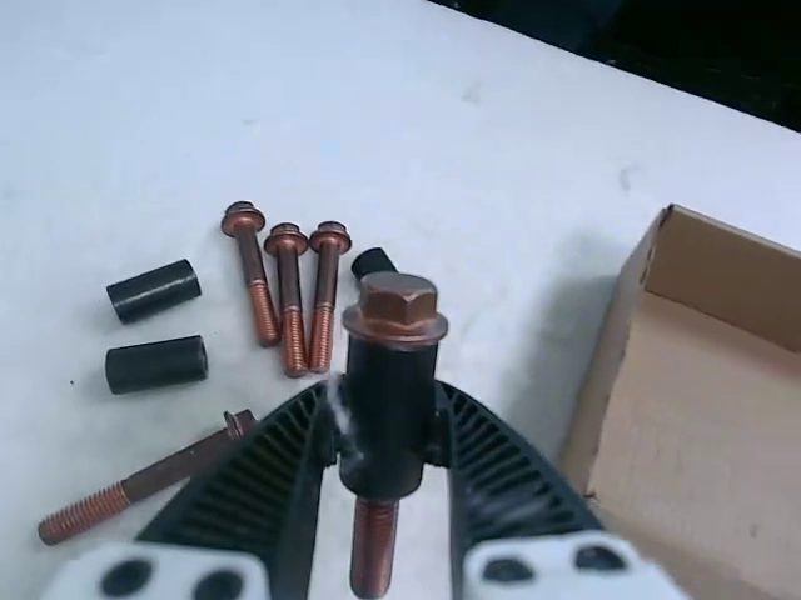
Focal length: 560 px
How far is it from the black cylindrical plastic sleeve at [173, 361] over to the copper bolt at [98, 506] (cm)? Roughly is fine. They're about 6 cm apart.
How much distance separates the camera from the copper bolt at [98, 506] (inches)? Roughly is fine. About 8 in from the camera.
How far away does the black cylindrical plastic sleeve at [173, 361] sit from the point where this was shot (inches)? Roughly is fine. 9 in, roughly.
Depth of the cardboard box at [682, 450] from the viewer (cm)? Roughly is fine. Looks like 24 cm.
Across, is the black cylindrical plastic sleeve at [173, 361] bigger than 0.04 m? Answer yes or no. no
